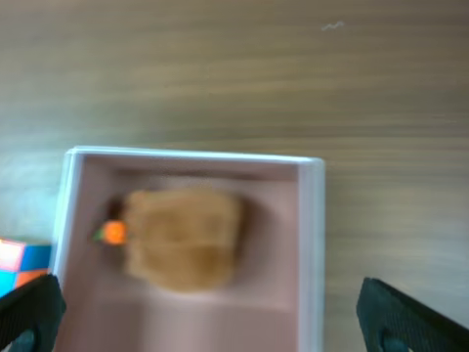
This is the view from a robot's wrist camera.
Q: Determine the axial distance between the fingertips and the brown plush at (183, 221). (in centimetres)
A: 14.1 centimetres
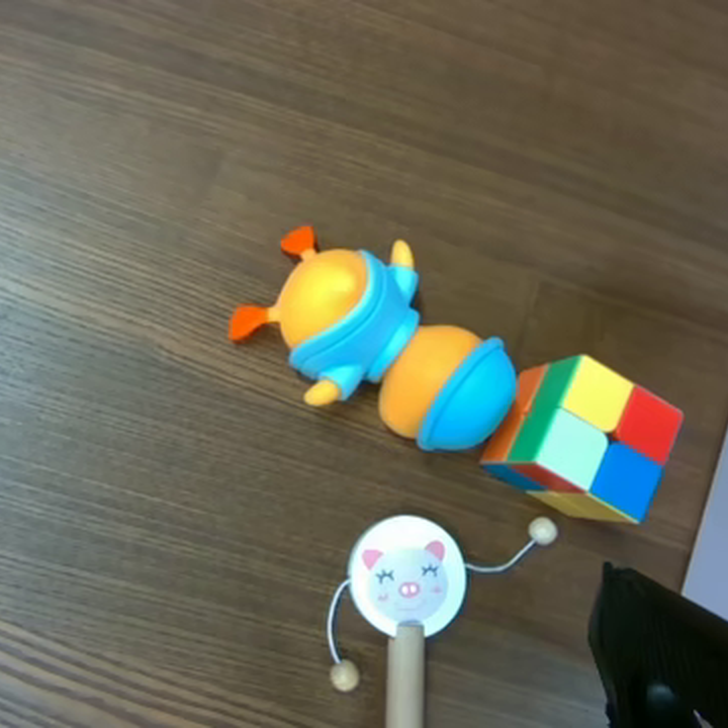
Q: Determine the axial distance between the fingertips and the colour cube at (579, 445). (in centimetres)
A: 14.3 centimetres
